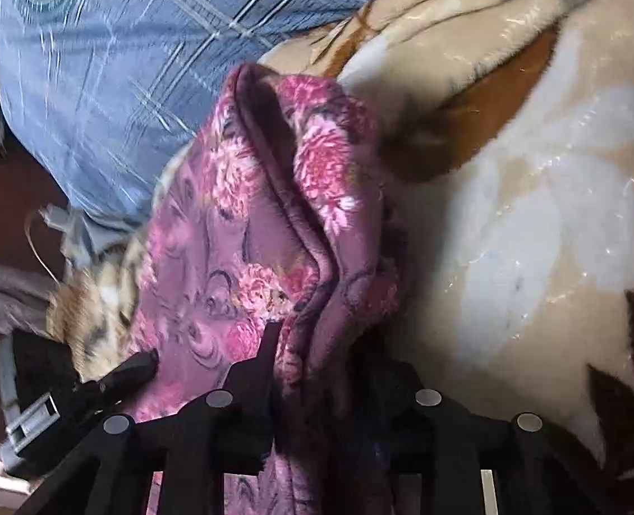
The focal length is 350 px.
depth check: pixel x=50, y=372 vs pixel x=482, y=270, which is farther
pixel x=50, y=372
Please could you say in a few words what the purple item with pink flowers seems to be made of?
Soft, printed fabric
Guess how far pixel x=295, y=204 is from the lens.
3.7 inches
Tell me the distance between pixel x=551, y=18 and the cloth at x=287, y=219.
4.7 inches
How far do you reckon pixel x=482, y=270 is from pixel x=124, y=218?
22.2 inches
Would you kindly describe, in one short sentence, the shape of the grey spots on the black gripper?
The grey spots are round.
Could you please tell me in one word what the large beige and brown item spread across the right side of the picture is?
Blanket
